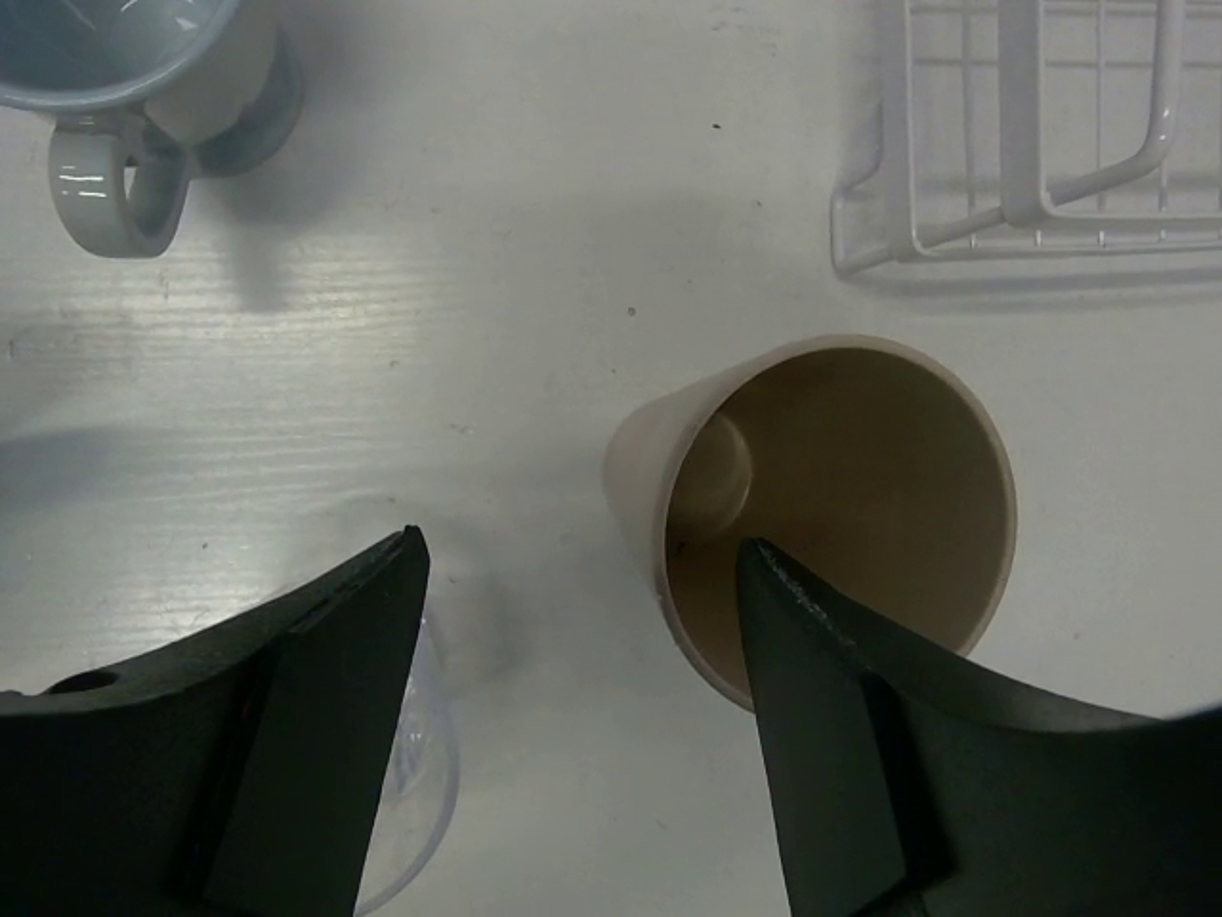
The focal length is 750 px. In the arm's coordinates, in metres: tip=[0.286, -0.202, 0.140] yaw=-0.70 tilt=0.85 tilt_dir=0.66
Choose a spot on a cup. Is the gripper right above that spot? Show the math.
Cup: at (842, 449)
Going straight down, the gripper lands at: (514, 492)
Gap right in the image ~ 0.087 m
Gap up in the image ~ 0.019 m
Image right, in the arm's axes = (cos(yaw), sin(yaw)) = (cos(-0.70), sin(-0.70)) = (0.765, -0.644)
Image up, in the arm's axes = (-sin(yaw), cos(yaw)) = (0.644, 0.765)
Move = gap right * image right + gap up * image up = 0.087 * (0.765, -0.644) + 0.019 * (0.644, 0.765) = (0.079, -0.041) m
Goal = tip + move = (0.286, -0.202) + (0.079, -0.041) = (0.365, -0.243) m
Length of the move = sqrt(0.079**2 + (-0.041)**2) = 0.089 m
Lined up (within 0.02 m)? 0.089 >= 0.02, so no
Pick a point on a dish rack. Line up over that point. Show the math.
Dish rack: at (1037, 128)
Going straight down, the gripper lands at: (514, 492)
Gap right in the image ~ 0.123 m
Gap up in the image ~ 0.102 m
Image right, in the arm's axes = (cos(yaw), sin(yaw)) = (cos(-0.70), sin(-0.70)) = (0.765, -0.644)
Image up, in the arm's axes = (-sin(yaw), cos(yaw)) = (0.644, 0.765)
Move = gap right * image right + gap up * image up = 0.123 * (0.765, -0.644) + 0.102 * (0.644, 0.765) = (0.160, -0.001) m
Goal = tip + move = (0.286, -0.202) + (0.160, -0.001) = (0.446, -0.203) m
Length of the move = sqrt(0.160**2 + (-0.001)**2) = 0.160 m
Lined up to begin with (within 0.02 m)? 0.160 >= 0.02, so no
